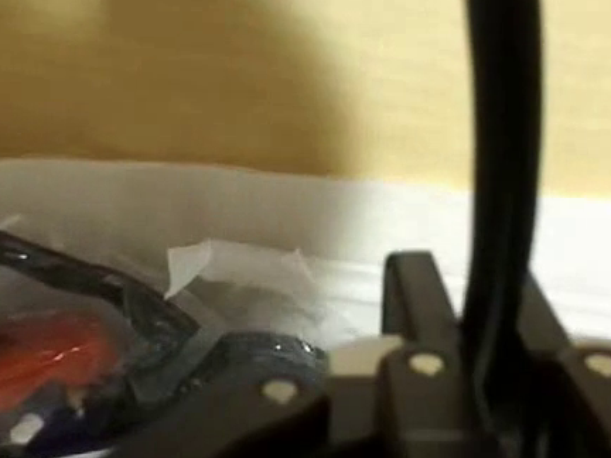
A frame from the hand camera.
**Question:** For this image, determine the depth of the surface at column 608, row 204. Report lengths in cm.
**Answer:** 48.8 cm

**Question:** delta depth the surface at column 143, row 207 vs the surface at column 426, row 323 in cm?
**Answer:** 30.4 cm

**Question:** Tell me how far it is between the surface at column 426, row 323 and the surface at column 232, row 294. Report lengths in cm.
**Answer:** 31.5 cm

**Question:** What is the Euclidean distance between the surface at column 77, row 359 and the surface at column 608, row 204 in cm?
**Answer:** 25.2 cm

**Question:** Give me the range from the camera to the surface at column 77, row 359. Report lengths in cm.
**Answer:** 43.1 cm

